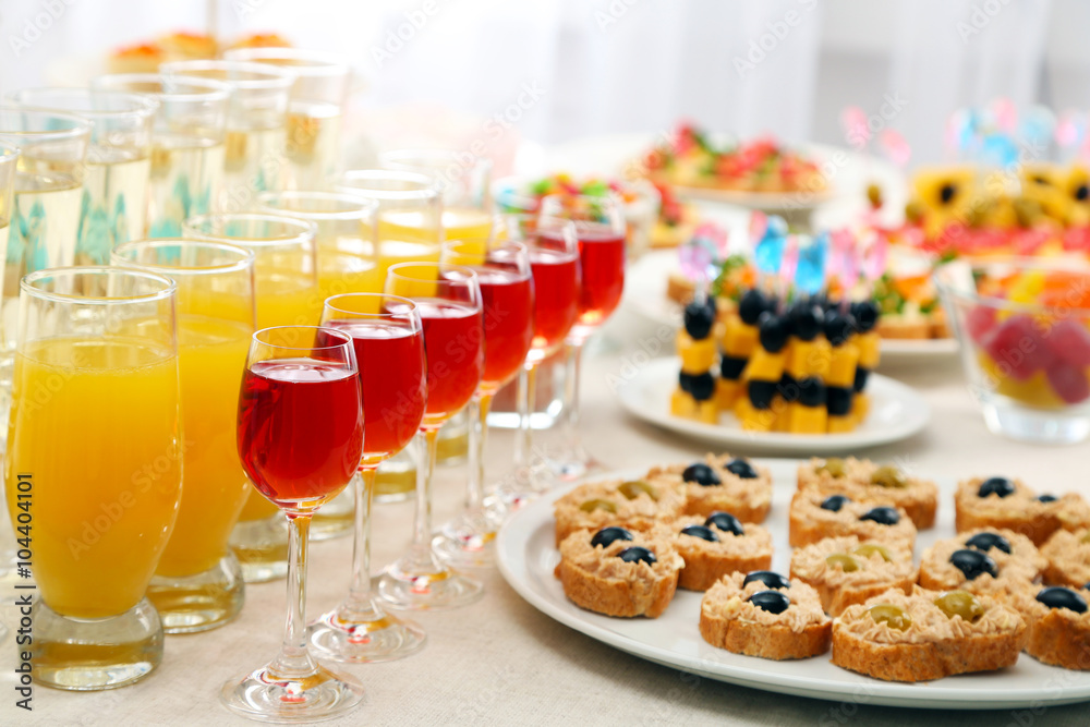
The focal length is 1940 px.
- Give me the longest visible dimension of the yellow drink @ (x=208, y=444). Use a full sentence.
- The length of the yellow drink @ (x=208, y=444) is about 11.3 centimeters.
- How much does the glass of orange juice @ (x=206, y=425) measure along its longest side? Use a full sentence.
- Based on the photo, the length of the glass of orange juice @ (x=206, y=425) is estimated at 17.2 centimeters.
- need width of the glass stem @ (x=297, y=607)
Use a full sentence.
- The real width of the glass stem @ (x=297, y=607) is roughly 0.7 centimeters.
- Set the gripper width for the red drink @ (x=300, y=428): how wide is it? Use a full sentence.
- The width across the red drink @ (x=300, y=428) works out to 4.9 centimeters.
- Need to know how long the glass of red juice @ (x=382, y=440) is before moving on. Use a full sentence.
- Tip to tip, the glass of red juice @ (x=382, y=440) measures about 15.7 centimeters.
- the depth at the glass of red juice @ (x=382, y=440)? Use a full sentence.
- The estimated depth of the glass of red juice @ (x=382, y=440) from the camera is 82.4 centimeters.
